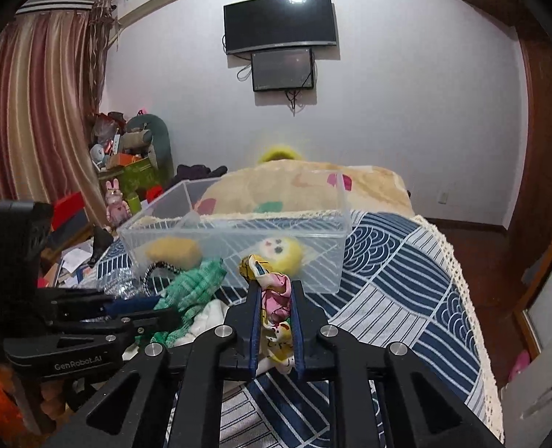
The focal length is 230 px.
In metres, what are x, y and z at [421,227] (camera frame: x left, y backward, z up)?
(-0.196, -0.261, -0.003)

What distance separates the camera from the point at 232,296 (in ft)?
0.722

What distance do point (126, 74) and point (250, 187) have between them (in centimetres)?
187.1

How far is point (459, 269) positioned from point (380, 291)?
121 mm

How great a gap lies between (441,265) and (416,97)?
1.527 meters

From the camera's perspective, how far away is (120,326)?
0.107m

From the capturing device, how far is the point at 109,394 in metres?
0.036

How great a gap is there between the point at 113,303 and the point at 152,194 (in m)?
1.101

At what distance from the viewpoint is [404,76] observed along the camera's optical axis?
1.093m

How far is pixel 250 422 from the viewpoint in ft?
0.347

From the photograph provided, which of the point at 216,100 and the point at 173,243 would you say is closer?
the point at 173,243

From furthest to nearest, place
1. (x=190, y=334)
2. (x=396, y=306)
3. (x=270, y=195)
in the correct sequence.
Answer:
(x=270, y=195) > (x=396, y=306) > (x=190, y=334)

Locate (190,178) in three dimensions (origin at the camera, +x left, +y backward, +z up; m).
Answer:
(0.340, -0.852, 0.185)

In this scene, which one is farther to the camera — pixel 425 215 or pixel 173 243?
pixel 425 215

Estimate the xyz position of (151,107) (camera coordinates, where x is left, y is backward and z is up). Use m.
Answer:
(1.031, -1.504, 0.991)

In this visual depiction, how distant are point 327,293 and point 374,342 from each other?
0.226 feet

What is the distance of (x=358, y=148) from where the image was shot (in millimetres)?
1427

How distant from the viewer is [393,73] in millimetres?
1105

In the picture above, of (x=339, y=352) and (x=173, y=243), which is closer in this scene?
(x=339, y=352)

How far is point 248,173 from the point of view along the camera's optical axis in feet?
2.710

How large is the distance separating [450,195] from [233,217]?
5.931 ft

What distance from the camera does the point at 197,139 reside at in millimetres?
1602

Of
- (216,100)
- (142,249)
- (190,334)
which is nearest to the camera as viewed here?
(190,334)
